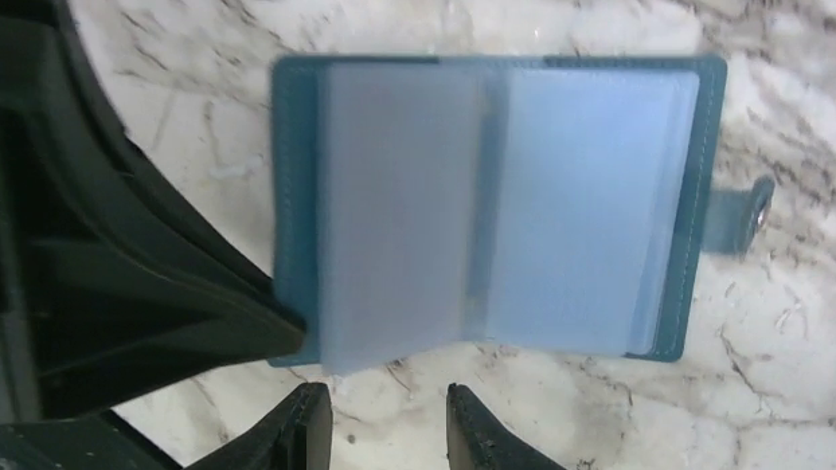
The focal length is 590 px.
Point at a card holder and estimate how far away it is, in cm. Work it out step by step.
Position in the image: (511, 273)
Endpoints: (497, 59), (497, 340)
Apparent span = 340 - 59 = 281 px
Actual span ≈ 9.9 cm
Distance = focal length × actual span / apparent span = 590 × 9.9 / 281 = 20.8 cm
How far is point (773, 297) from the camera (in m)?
0.20
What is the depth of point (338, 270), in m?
0.17
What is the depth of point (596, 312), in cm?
21.0
